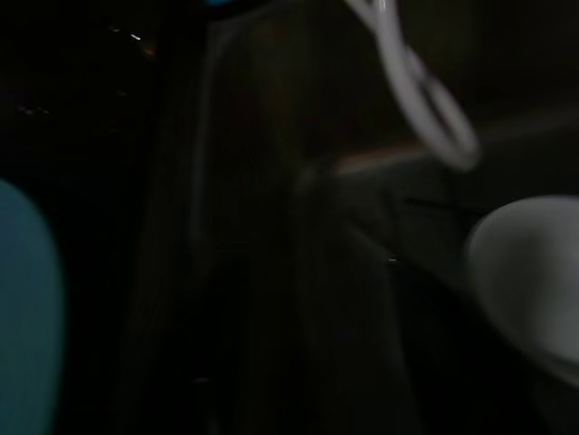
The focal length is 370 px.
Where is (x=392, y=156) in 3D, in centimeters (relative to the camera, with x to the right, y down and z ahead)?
(10.3, -5.4, 36.3)

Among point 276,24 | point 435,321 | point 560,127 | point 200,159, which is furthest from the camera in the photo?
point 560,127

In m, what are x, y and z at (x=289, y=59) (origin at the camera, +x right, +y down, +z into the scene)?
(0.001, -0.117, 0.283)

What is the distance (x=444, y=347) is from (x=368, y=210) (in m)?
0.283

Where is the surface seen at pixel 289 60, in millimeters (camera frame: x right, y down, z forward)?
(1, -117, 283)

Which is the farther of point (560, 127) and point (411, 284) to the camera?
point (560, 127)

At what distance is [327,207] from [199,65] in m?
0.180

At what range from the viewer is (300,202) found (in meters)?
0.364

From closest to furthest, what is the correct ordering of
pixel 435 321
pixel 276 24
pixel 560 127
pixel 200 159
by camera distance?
pixel 435 321 < pixel 200 159 < pixel 276 24 < pixel 560 127

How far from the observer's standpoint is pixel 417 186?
344 mm

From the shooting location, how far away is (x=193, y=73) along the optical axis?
0.231 m

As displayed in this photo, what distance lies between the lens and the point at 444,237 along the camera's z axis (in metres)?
0.316

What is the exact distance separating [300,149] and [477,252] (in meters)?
0.181

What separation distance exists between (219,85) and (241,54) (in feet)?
0.118

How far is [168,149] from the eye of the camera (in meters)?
0.192

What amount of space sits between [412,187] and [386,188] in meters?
0.023

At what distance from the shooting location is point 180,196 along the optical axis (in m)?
0.185

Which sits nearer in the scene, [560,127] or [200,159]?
[200,159]

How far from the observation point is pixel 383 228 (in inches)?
13.31

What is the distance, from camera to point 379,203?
0.349 meters

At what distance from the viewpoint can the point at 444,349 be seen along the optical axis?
0.071m

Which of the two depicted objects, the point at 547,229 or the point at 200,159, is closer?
the point at 200,159

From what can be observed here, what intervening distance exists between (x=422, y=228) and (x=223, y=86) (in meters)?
0.207
